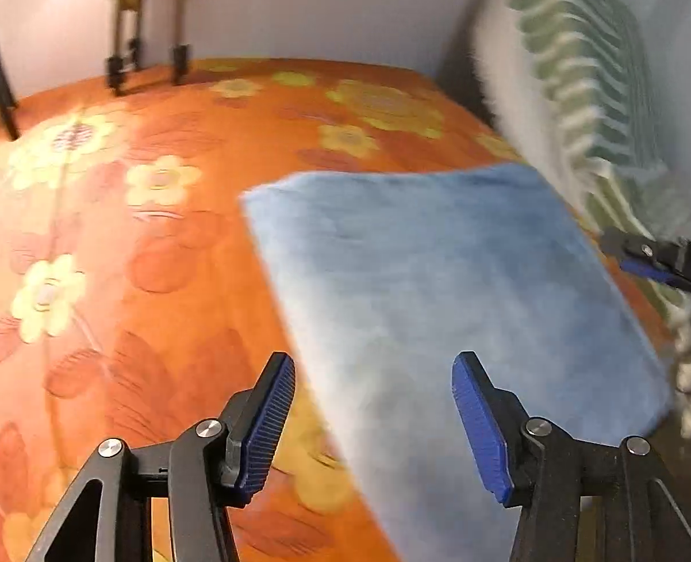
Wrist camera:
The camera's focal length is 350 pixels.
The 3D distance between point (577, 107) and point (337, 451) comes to 53.7 centimetres.
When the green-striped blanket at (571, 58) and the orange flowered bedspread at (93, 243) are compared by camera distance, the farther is the green-striped blanket.
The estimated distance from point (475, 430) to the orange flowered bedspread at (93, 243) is 22.3 centimetres.
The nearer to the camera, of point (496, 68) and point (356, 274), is point (356, 274).
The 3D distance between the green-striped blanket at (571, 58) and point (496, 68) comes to 12.7 centimetres.
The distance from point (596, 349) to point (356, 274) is 16.5 centimetres.
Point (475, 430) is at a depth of 8.8 centimetres.
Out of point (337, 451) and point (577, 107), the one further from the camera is point (577, 107).
